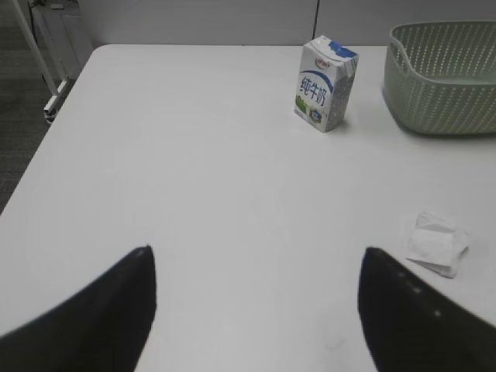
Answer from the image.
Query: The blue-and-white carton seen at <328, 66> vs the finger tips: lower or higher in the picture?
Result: Higher
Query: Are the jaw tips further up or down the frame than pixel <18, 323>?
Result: Up
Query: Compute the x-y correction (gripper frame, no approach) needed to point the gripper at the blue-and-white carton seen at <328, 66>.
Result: 9.0 cm right, 3.4 cm up
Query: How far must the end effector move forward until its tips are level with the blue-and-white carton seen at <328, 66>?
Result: Approximately 37.7 cm
